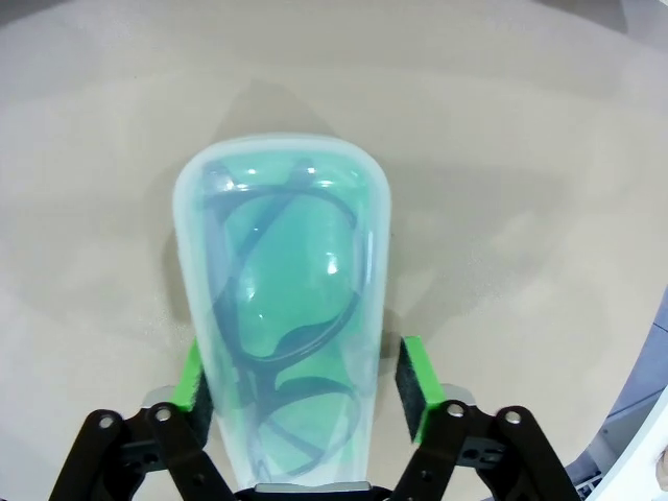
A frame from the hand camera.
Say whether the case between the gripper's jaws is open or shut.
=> Shut.
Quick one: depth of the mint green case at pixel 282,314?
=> approx. 12.0 centimetres
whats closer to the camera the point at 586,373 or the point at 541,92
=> the point at 541,92
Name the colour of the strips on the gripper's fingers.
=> The strips on the gripper's fingers are bright green with black.
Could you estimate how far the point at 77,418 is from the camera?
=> approx. 16.2 centimetres
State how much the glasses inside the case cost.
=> The price of the glasses can't be told from the photo.
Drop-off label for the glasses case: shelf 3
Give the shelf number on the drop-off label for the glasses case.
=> The label gives shelf 3 for the glasses case.
